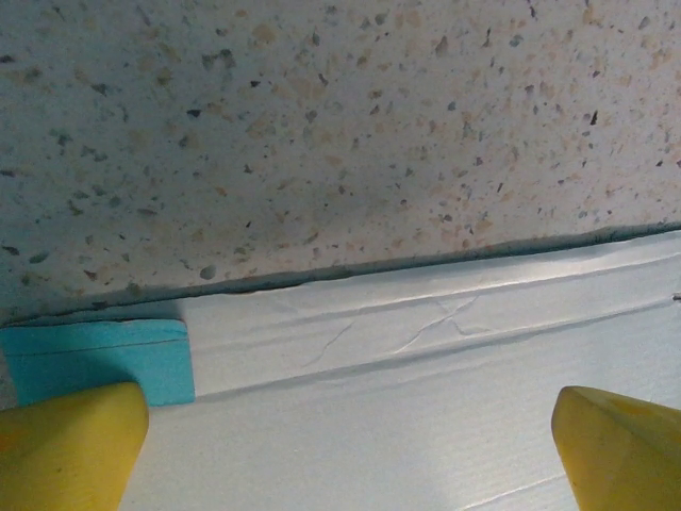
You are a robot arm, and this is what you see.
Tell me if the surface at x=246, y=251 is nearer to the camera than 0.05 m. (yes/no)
No.
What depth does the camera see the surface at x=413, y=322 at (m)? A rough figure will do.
0.11 m.
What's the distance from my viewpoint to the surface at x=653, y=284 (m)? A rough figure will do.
0.14 m.
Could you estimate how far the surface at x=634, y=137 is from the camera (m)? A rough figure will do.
0.12 m.
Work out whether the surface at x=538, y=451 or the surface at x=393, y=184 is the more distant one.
The surface at x=538, y=451.
